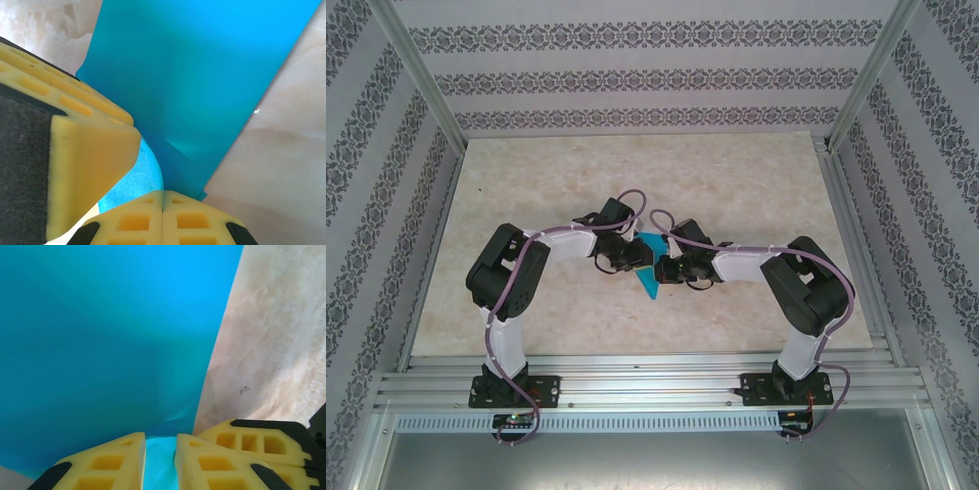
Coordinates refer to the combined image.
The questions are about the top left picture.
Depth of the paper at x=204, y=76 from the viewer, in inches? 3.2
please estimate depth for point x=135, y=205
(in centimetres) 7.5
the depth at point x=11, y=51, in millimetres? 70
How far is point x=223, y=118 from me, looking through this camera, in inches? 3.1
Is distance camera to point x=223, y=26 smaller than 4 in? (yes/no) Yes
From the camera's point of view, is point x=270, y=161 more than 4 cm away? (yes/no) Yes
